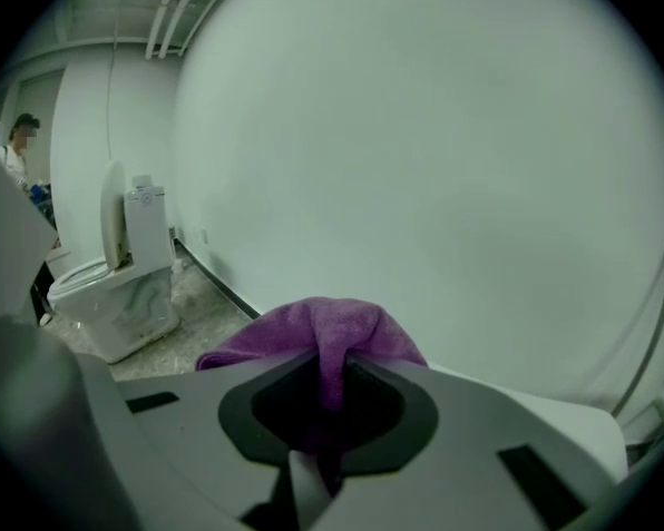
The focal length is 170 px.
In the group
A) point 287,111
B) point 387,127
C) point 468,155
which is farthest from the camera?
point 287,111

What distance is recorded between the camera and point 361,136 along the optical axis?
1.000ft

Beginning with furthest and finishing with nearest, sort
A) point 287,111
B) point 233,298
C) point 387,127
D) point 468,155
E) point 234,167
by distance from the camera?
point 233,298
point 234,167
point 287,111
point 387,127
point 468,155

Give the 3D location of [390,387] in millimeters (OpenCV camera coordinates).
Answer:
(26, 55, 63)

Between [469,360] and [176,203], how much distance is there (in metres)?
2.30

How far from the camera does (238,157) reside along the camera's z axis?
55.1 cm

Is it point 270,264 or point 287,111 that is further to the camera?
point 270,264

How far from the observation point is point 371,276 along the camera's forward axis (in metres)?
0.39

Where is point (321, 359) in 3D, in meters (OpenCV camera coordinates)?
(-0.007, 0.060, 0.100)

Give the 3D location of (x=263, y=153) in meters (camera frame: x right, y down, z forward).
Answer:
(-0.226, -0.375, 0.473)

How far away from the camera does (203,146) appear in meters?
0.72

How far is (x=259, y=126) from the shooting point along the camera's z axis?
448 mm

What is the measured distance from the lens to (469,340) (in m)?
0.29

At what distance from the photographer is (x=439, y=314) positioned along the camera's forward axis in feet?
1.05

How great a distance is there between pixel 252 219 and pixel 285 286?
11.45 inches

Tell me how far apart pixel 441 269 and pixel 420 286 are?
0.185 feet

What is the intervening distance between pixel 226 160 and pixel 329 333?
33.83 inches

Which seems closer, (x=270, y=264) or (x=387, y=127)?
(x=387, y=127)

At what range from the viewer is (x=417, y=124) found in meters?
0.24

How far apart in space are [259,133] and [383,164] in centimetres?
45.7

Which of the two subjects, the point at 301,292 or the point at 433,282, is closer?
the point at 433,282

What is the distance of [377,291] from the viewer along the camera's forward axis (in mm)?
393

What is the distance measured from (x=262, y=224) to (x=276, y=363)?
576 mm
